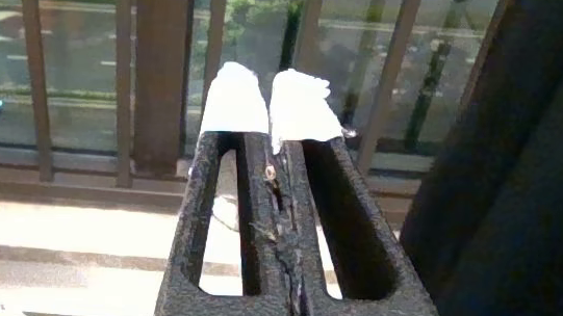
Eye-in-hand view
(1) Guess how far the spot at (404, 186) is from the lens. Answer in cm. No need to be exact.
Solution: I'd estimate 119 cm.
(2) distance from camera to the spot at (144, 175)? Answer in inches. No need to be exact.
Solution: It's 45 in away.
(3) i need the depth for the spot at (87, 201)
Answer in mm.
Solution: It's about 1143 mm away.
